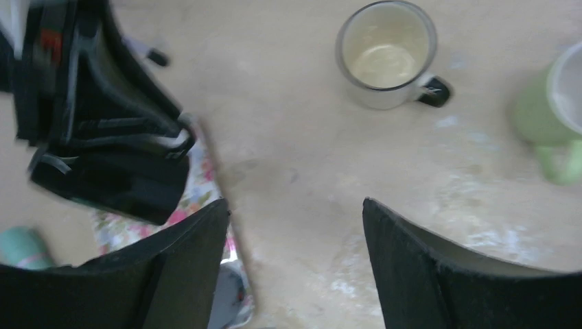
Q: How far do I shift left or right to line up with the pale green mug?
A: From here, 203 mm to the right.
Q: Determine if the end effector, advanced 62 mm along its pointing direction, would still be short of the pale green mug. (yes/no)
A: Yes
